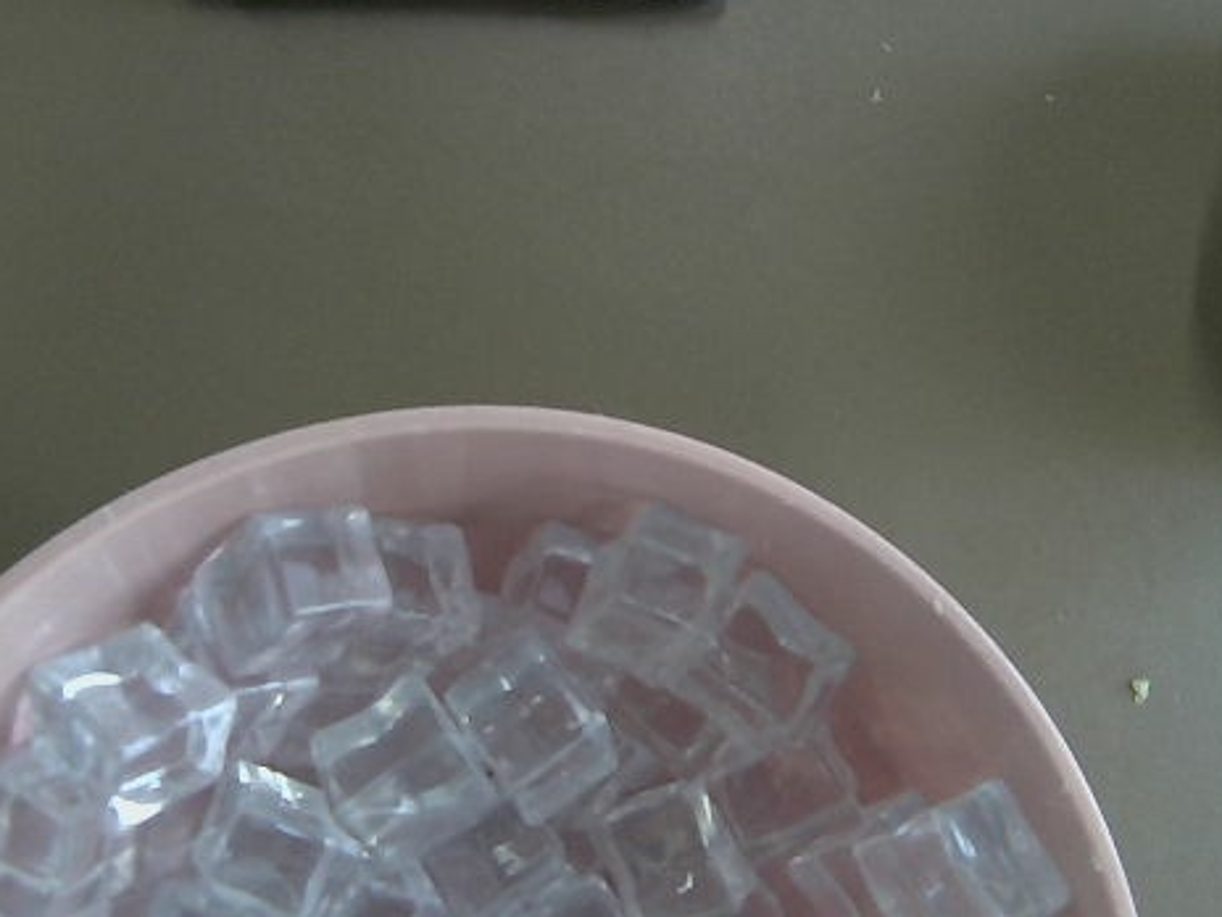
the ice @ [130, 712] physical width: 3.0 centimeters
